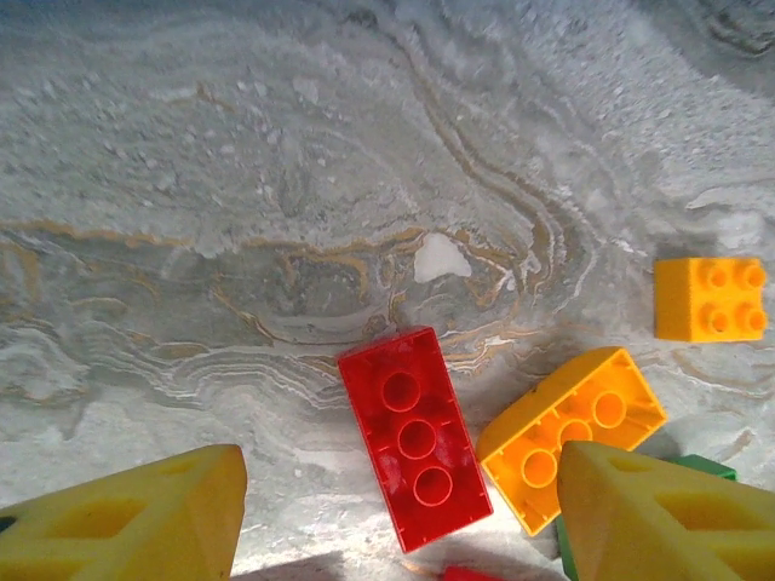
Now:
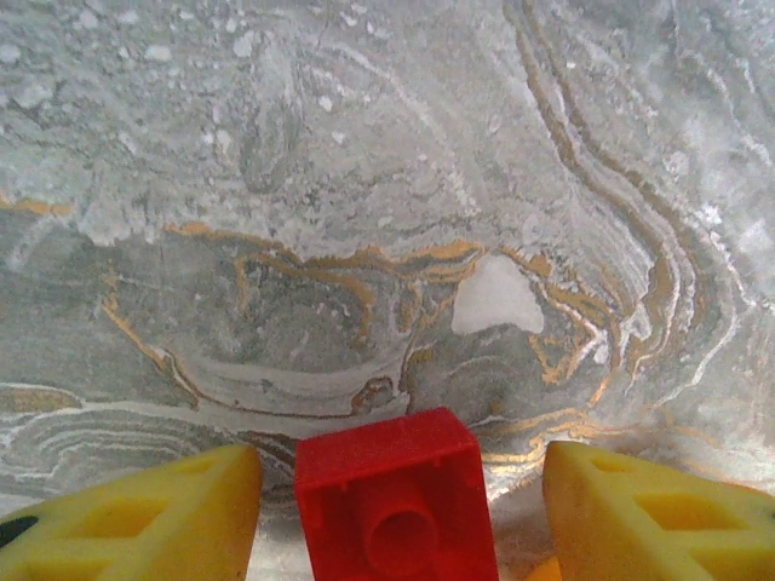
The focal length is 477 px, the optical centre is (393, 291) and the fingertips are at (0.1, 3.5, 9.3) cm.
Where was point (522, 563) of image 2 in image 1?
[485, 423]
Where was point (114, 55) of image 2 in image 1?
[204, 154]
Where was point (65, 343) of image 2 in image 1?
[195, 316]
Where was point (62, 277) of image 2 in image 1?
[189, 279]
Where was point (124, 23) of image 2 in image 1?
[207, 137]
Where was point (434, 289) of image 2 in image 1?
[400, 258]
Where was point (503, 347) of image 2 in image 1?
[448, 288]
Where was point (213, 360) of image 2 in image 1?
[278, 316]
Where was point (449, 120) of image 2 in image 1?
[393, 160]
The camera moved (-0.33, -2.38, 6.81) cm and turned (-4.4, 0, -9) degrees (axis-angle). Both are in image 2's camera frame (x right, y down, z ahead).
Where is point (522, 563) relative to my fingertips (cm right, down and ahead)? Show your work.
Same point in image 1: (485, 423)
Lens distortion: small
With the camera's turn undone = (485, 423) rotated by (4.4, 0, 9) degrees = (465, 397)
Shift in y = 397 − 563 = -166 px
Pixels from centre = 397 − 291 = 106 px
Depth = (focal length × move down − pixels from centre × move ahead) / shift = (477 × (-2.38) − 106 × 6.81) / (-166) = (-1135.26 − 721.86) / (-166) = -1857.12 / (-166) = 11.2 cm
Right of the camera = (x − centre x) × depth / focal length = (522 − 393) × 11.2 / 477 = 3.0 cm
Down from the camera = (y − centre y) × depth / focal length = (563 − 291) × 11.2 / 477 = 6.4 cm
From the fingertips = (right, down, depth) − fingertips = (3.0, 6.4, 11.2) − (0.1, 3.5, 9.3) = (2.9, 2.9, 1.9) cm
Between the fingers? no
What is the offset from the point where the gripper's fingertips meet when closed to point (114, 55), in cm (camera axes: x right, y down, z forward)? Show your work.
Same point in image 1: (204, 154)
Lens distortion: small
With the camera's turn undone = (204, 154) rotated by (4.4, 0, 9) degrees = (226, 84)
Shift in x = 226 − 114 = 112 px
Pixels from centre = 226 − 393 = -167 px
Depth = (focal length × move right − pixels from centre × move ahead) / shift = (477 × (-0.33) − (-167) × 6.81) / 112 = (-157.41 − (-1137.27)) / 112 = 979.86 / 112 = 8.7 cm
Right of the camera = (x − centre x) × depth / focal length = (114 − 393) × 8.7 / 477 = -5.1 cm
Down from the camera = (y − centre y) × depth / focal length = (55 − 291) × 8.7 / 477 = -4.3 cm
From the fingertips = (right, down, depth) − fingertips = (-5.1, -4.3, 8.7) − (0.1, 3.5, 9.3) = (-5.2, -7.8, -0.6) cm
Between the fingers? no
